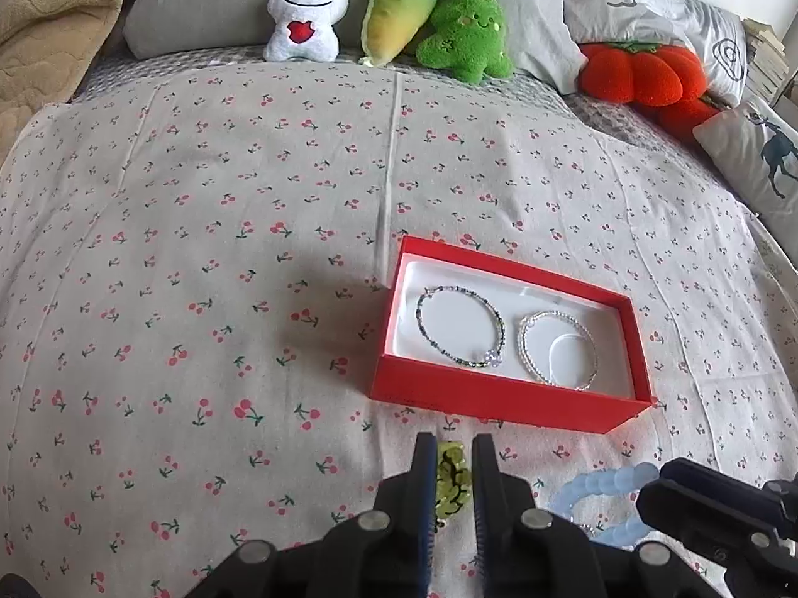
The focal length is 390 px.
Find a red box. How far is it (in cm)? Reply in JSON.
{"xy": [404, 380], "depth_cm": 21.9}
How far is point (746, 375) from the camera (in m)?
0.370
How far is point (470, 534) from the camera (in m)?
0.215
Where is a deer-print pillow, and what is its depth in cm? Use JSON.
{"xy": [759, 176], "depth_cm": 57.8}
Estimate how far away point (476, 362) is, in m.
0.238
